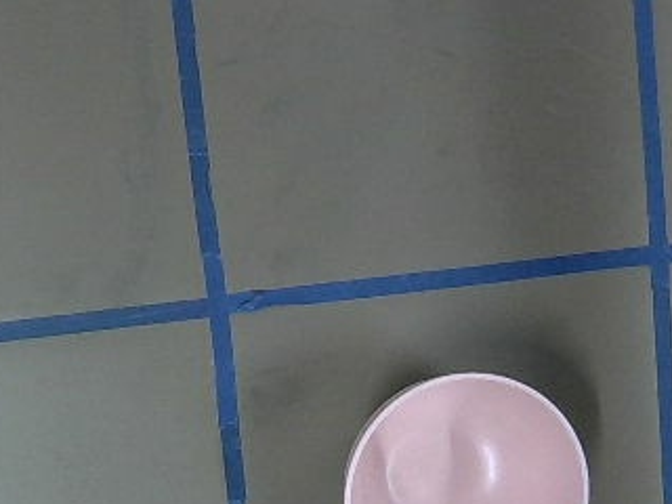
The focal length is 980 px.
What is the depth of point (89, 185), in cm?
47.6
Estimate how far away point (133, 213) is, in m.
0.480
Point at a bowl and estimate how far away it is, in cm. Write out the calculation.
Position in the image: (465, 494)
Edge pixels: (343, 496), (589, 496)
Apparent size = 589 - 343 = 246 px
True size ≈ 11.8 cm
Distance from the camera = focal length * true size / apparent size = 980 * 11.8 / 246 = 47.0 cm
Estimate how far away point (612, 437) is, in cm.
52.3
